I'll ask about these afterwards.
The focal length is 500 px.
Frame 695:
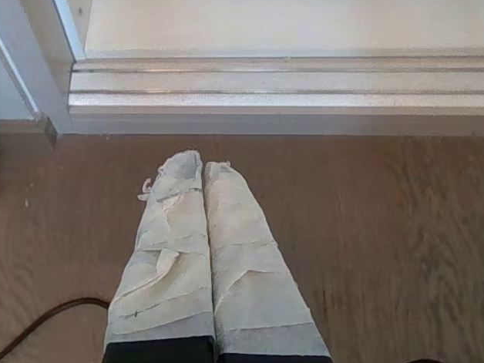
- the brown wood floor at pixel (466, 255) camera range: 78.9 cm
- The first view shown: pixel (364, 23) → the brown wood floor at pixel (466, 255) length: 39.4 cm
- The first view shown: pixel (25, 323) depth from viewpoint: 67.2 cm
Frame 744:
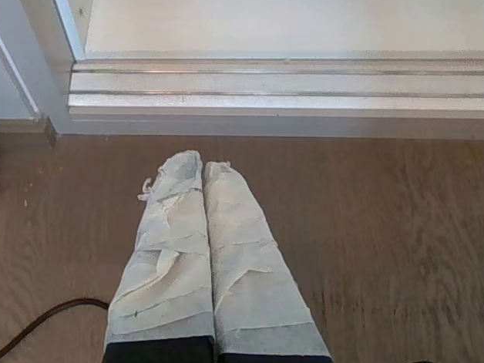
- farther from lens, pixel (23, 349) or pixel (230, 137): pixel (230, 137)
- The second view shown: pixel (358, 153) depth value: 85.5 cm
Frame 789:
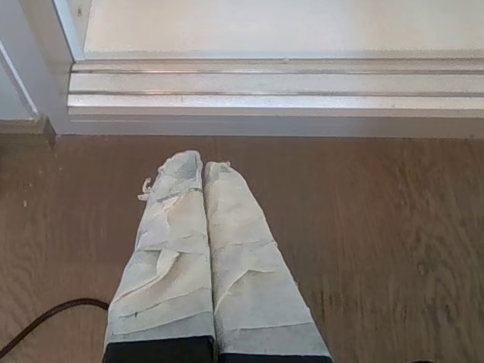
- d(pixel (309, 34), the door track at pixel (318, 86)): 10.2 cm
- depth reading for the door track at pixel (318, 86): 81.8 cm
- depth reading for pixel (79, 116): 78.2 cm
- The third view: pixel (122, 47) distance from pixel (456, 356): 66.9 cm
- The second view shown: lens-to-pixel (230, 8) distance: 87.2 cm
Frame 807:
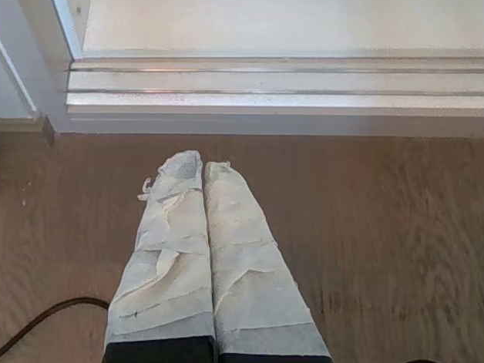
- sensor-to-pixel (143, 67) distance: 80.6 cm
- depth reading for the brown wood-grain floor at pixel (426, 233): 80.1 cm
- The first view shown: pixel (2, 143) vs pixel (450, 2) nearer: pixel (2, 143)
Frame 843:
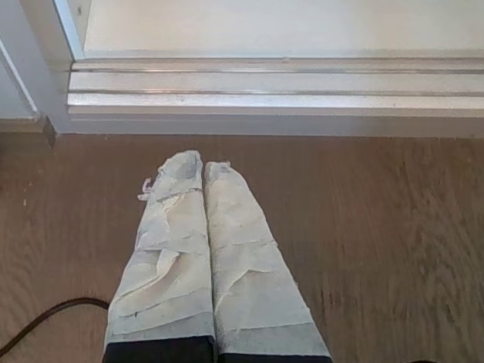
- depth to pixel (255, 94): 80.4 cm
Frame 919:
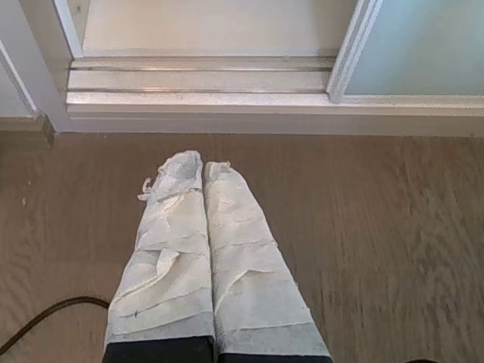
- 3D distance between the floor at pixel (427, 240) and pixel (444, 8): 32.9 cm
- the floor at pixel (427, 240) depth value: 79.5 cm
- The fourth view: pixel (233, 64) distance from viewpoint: 82.4 cm
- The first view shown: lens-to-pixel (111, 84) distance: 78.8 cm
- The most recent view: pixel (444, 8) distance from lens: 64.4 cm
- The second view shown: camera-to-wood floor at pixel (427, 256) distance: 78.6 cm
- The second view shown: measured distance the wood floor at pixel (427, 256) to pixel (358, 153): 18.8 cm
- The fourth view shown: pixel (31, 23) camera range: 60.1 cm
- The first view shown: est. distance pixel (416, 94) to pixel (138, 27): 45.4 cm
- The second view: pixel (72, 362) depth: 65.7 cm
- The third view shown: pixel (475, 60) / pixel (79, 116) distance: 62.8 cm
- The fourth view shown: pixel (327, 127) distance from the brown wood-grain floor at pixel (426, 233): 21.7 cm
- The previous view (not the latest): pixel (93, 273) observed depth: 71.4 cm
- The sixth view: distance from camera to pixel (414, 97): 81.3 cm
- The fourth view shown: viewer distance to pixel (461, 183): 84.3 cm
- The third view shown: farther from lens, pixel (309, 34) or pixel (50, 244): pixel (309, 34)
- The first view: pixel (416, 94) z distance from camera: 82.5 cm
